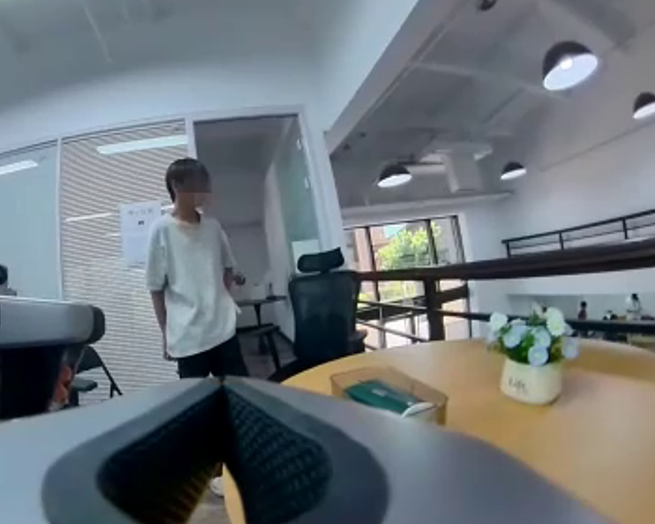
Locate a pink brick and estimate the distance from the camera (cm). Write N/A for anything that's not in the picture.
N/A
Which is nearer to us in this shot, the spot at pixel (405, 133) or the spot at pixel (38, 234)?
The spot at pixel (38, 234).
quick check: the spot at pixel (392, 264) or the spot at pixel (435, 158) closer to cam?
The spot at pixel (435, 158).
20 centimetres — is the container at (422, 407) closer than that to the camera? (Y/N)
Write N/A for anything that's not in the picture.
N.
